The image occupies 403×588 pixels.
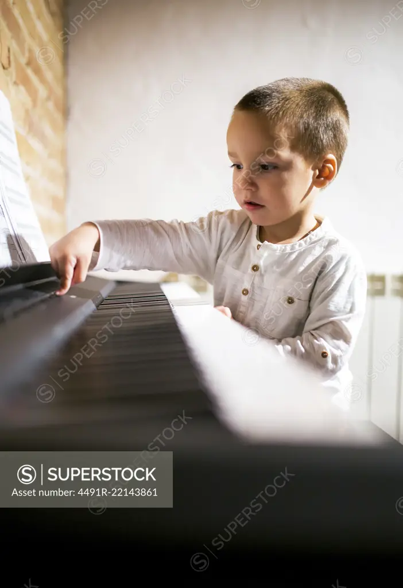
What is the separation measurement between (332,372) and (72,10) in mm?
984

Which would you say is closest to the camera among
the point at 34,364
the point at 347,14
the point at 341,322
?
the point at 34,364

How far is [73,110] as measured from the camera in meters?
1.18

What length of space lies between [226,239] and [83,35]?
29.6 inches

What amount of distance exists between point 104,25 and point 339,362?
3.20ft

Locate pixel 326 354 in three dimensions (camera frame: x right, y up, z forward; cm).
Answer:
(15, -7, 56)

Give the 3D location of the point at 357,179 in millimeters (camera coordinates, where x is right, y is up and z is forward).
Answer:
(394, 288, 1211)

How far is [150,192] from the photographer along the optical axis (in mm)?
1204

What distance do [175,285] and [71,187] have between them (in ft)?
1.77

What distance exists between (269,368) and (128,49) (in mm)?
1159

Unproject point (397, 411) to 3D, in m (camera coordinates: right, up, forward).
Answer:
(0.69, -0.41, 1.69)

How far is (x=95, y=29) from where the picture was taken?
113 centimetres

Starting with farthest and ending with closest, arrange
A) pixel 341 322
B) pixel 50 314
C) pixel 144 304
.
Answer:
1. pixel 341 322
2. pixel 144 304
3. pixel 50 314

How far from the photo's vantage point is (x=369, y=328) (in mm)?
1558

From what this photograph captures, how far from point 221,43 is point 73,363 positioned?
3.45 feet

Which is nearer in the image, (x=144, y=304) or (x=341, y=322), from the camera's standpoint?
(x=144, y=304)

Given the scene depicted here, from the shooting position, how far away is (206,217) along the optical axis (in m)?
0.70

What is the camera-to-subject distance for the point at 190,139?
3.79 ft

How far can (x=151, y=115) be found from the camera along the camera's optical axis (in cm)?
119

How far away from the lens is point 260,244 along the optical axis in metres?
0.65

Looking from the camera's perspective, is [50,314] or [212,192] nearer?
[50,314]

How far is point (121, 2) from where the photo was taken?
3.79 ft

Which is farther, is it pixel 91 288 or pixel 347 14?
pixel 347 14
